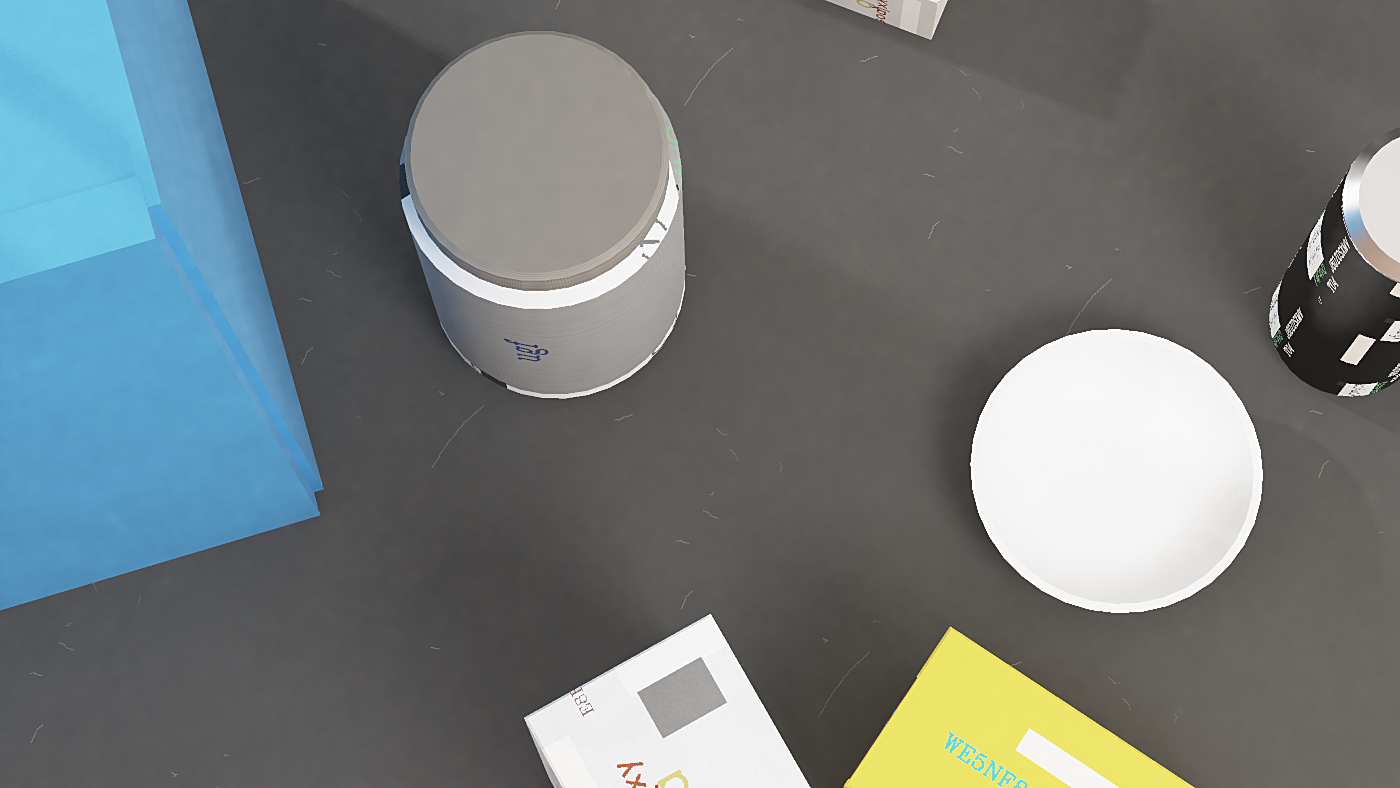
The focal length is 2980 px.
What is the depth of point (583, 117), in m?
0.911
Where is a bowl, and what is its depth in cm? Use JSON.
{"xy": [1116, 471], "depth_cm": 101.4}
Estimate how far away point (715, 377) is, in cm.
102.7
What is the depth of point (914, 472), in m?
1.018
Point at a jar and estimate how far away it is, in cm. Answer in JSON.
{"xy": [547, 212], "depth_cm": 90.3}
